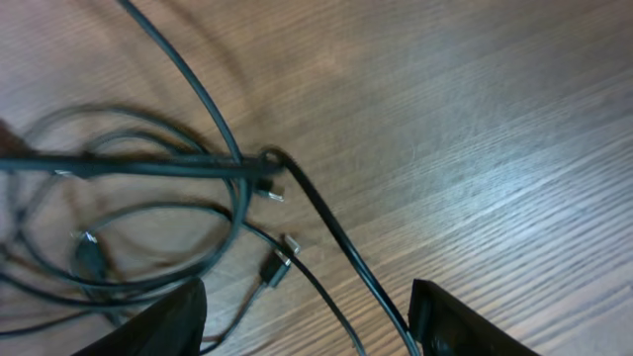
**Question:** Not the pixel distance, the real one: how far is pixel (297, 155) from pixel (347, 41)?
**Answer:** It's about 6.7 cm.

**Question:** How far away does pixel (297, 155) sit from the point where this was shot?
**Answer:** About 18.0 cm from the camera.

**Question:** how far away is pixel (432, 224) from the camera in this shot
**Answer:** Depth: 20.7 cm.

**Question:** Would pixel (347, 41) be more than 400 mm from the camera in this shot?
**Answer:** no

